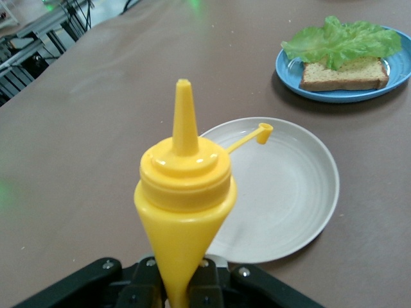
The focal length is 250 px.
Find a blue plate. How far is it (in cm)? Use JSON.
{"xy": [333, 96], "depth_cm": 33.6}
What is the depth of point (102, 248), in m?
0.312
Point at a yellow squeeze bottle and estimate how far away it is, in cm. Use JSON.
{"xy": [185, 192], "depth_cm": 8.6}
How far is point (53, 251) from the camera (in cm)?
32.8
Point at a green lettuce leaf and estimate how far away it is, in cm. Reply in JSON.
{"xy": [339, 39], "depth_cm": 39.4}
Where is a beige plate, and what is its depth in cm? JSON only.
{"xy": [282, 192], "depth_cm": 29.2}
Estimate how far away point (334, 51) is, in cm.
38.5
